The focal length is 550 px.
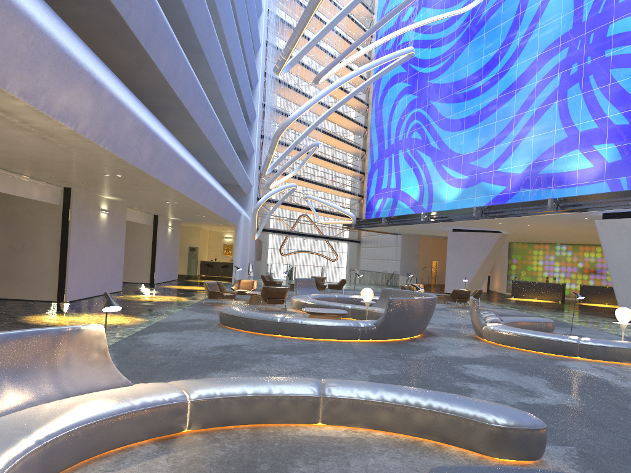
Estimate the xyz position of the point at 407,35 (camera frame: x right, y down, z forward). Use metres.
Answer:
(6.39, -15.25, 37.89)

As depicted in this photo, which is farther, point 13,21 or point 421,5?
point 421,5

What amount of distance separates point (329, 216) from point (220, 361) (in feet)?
163

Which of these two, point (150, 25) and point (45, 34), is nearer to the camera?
point (45, 34)

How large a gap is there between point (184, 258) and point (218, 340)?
29669 millimetres

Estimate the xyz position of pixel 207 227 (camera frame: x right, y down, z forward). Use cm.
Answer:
(-758, -193, 3827)

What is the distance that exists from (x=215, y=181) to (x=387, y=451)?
19413 millimetres

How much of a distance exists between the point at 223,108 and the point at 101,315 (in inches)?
669

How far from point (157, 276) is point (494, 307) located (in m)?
16.3

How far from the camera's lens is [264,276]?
1083 inches

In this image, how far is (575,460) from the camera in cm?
511

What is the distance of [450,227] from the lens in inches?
1354

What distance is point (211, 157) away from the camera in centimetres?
2874

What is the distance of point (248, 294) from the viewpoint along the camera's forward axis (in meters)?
19.1

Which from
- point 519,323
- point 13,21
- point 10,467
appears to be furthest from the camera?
point 519,323

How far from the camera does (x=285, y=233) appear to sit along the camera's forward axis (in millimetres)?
48887

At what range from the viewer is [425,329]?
14658 mm

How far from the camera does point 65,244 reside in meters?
16.3

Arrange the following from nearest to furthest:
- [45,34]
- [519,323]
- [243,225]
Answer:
[45,34], [519,323], [243,225]

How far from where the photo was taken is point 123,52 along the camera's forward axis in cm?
1396

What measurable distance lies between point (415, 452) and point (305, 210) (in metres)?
47.5

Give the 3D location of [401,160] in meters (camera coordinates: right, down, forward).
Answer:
(5.93, -6.54, 37.70)

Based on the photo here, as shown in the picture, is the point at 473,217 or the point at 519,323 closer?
the point at 519,323
